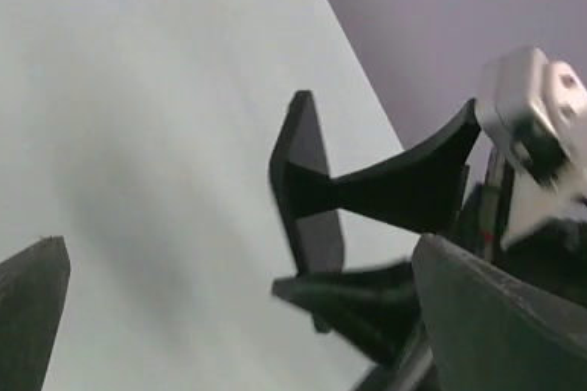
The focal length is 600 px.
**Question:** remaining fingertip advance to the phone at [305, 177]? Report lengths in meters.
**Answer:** Approximately 0.137 m.

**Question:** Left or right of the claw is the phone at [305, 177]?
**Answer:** Pretty sure it's right.

